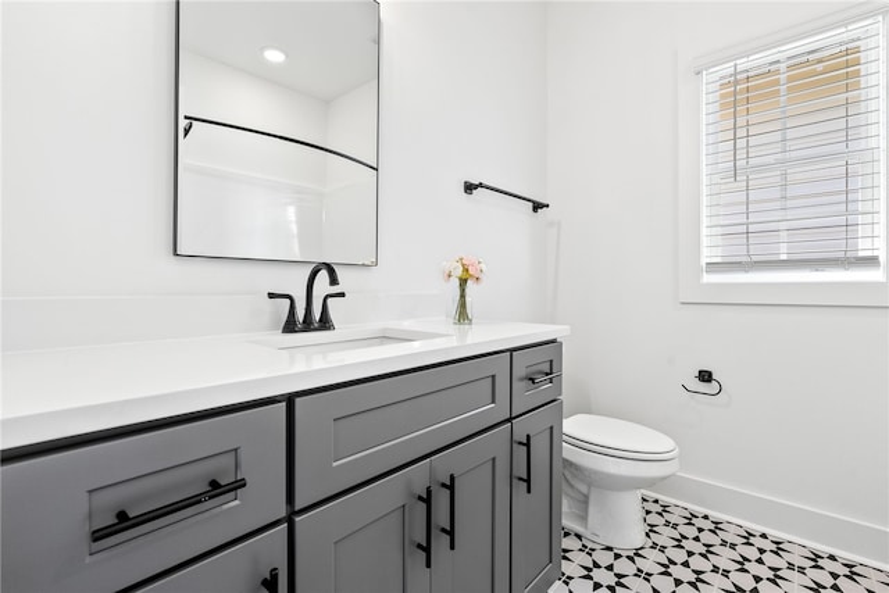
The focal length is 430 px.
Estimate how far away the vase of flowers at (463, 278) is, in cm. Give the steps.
Edges: (472, 257), (454, 323)
True size ≈ 26.2 cm
Apparent size = √((472 − 454)² + (323 − 257)²) = 68 px
Depth = focal length × true size / apparent size = 430 × 26.2 / 68 = 165.7 cm
